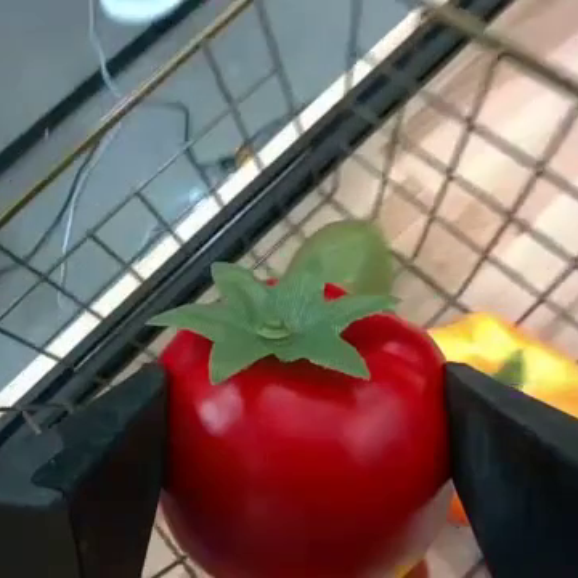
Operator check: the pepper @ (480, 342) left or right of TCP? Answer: Right.
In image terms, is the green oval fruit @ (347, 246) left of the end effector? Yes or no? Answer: No.
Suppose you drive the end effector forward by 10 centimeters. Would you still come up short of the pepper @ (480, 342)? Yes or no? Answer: No.
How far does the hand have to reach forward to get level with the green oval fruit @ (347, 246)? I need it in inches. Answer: 5.0 inches.
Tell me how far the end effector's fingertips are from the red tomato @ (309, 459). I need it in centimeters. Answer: 2.5 centimeters.
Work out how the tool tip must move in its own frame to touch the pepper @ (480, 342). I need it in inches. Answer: 2.8 inches right / 1.0 inches down / 3.0 inches forward.
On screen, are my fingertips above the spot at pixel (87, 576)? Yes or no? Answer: Yes.
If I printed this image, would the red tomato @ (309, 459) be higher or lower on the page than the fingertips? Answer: Lower.
